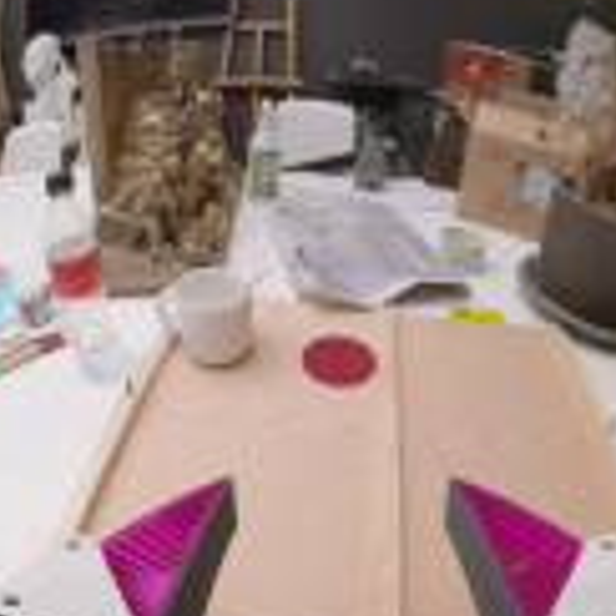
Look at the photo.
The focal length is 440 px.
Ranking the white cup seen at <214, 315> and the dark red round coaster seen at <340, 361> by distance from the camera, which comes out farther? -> The dark red round coaster
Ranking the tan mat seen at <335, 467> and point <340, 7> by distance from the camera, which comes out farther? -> Point <340, 7>
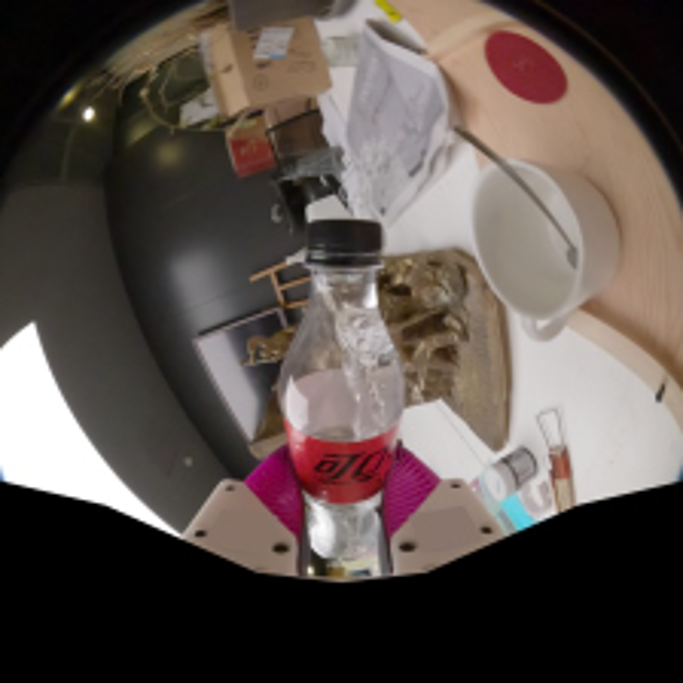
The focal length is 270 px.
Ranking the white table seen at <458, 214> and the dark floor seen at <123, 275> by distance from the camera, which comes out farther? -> The dark floor
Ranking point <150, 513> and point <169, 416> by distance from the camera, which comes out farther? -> Point <169, 416>
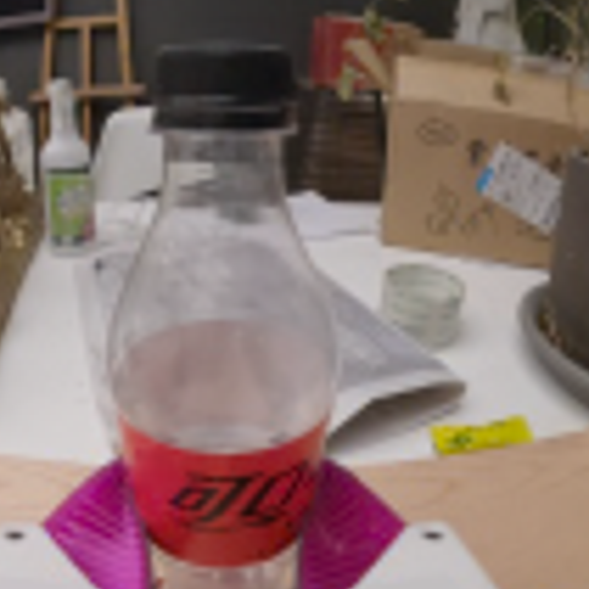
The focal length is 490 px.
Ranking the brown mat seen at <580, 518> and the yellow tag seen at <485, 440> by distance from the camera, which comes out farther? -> The yellow tag
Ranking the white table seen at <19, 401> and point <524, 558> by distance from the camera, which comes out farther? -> The white table seen at <19, 401>
